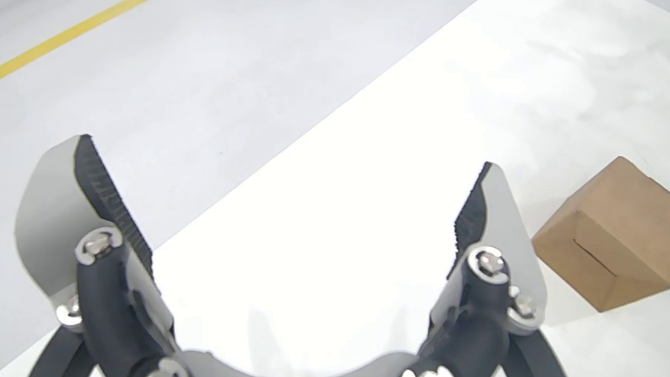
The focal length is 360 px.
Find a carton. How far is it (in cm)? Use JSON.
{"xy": [621, 235], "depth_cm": 25.2}
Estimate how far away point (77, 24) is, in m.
1.629
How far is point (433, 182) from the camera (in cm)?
37.3
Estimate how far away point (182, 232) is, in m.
0.345
